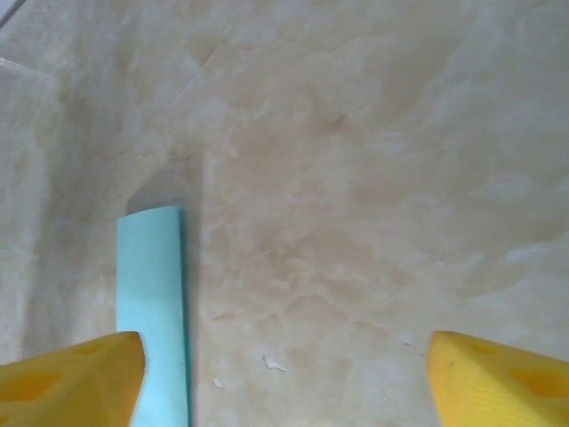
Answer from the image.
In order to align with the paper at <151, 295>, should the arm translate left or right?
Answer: Looks like left.
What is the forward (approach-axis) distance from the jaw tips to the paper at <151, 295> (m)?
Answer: Close to 0.169 meters.
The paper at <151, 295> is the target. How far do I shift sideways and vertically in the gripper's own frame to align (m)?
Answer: Move the gripper 0.113 meters to the left and 0.116 meters down.
